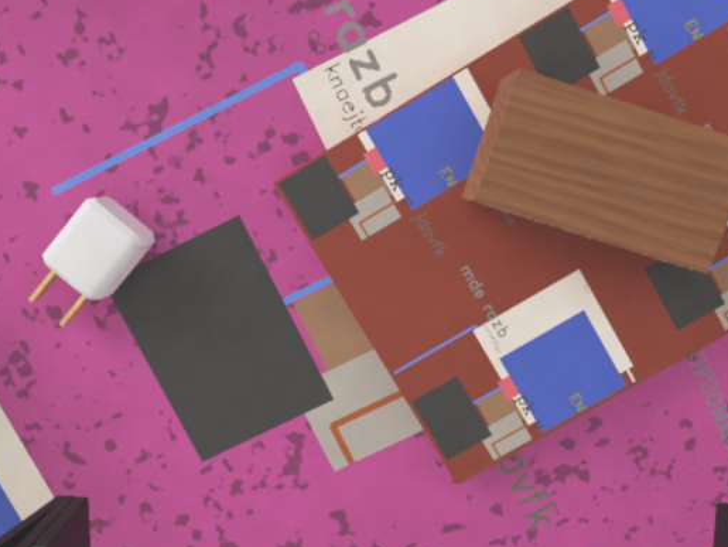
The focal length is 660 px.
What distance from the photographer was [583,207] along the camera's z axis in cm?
19.7

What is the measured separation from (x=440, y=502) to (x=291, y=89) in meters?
0.157

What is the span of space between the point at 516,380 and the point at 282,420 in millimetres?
84

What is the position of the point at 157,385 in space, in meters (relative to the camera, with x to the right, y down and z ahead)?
(-0.074, 0.040, 0.235)

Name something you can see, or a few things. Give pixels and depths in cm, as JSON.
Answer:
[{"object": "plug", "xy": [95, 252], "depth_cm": 20.7}, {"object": "book", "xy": [557, 301], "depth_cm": 22.4}, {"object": "block", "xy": [608, 170], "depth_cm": 19.5}]

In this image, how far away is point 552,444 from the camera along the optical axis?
0.797ft

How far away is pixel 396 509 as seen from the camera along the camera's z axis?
0.803ft

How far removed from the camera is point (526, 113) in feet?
0.630

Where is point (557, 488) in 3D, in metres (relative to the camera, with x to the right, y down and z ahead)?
(0.071, 0.079, 0.245)

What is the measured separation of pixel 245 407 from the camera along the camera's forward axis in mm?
237

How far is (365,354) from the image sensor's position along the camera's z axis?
235 mm

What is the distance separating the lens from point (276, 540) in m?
0.245

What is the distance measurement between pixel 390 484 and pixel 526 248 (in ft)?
0.324

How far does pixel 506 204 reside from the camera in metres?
0.196

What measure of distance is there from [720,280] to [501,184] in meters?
0.089
